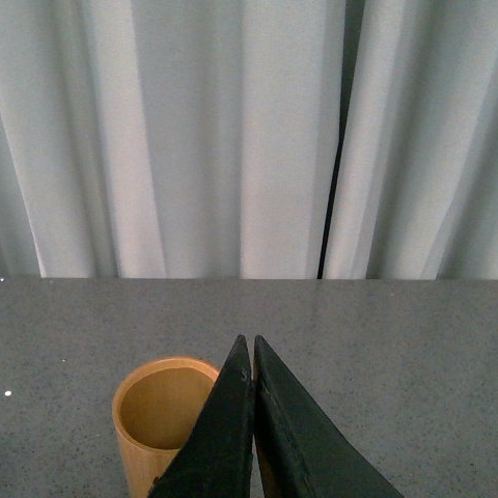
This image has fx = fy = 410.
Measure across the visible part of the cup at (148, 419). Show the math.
True size: about 8.4 cm
Endpoints: (124, 471), (180, 356)
Size in the image = sqrt((180 - 124)^2 + (471 - 356)^2) = 128 px
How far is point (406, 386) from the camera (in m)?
0.450
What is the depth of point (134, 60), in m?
0.471
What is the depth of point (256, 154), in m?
0.543
